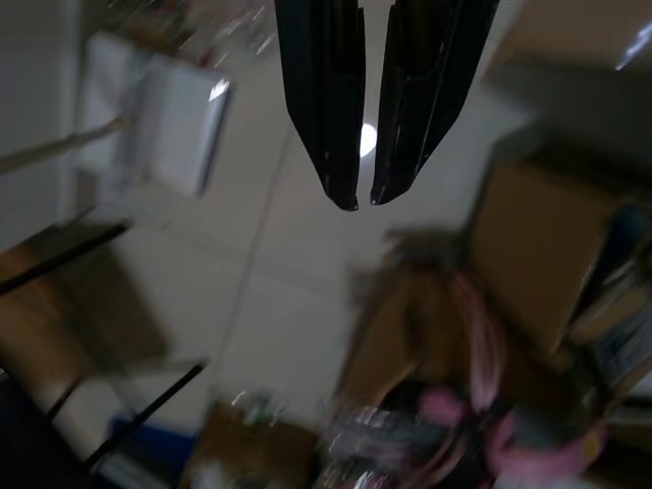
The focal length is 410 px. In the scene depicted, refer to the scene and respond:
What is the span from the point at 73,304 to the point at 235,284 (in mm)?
463

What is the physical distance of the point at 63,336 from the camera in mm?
969

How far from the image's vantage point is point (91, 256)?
96.8cm

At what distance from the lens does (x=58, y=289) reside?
961 millimetres

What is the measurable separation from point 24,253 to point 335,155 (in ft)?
3.627

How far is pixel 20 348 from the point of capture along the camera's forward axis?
951 mm

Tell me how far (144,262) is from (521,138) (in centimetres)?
86.6

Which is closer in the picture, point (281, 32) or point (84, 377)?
point (281, 32)

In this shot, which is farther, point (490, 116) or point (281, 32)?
point (490, 116)

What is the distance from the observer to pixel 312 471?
0.898 m

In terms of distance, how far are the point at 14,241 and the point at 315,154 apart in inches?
37.62

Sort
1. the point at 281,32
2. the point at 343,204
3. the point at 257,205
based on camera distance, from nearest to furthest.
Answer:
the point at 281,32, the point at 343,204, the point at 257,205

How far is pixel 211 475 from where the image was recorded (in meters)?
0.870

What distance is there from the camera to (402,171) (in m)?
0.088

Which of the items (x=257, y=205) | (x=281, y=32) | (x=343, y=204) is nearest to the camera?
(x=281, y=32)

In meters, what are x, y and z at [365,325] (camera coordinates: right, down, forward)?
(0.083, 0.183, 0.882)

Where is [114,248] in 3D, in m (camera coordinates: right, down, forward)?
(-0.487, 0.019, 0.947)

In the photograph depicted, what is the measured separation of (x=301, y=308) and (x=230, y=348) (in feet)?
0.658

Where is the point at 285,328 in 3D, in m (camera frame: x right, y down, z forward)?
(-0.091, 0.199, 0.927)

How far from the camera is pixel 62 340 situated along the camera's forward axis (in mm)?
967

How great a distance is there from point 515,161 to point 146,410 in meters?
0.980

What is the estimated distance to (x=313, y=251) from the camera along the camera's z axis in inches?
33.73
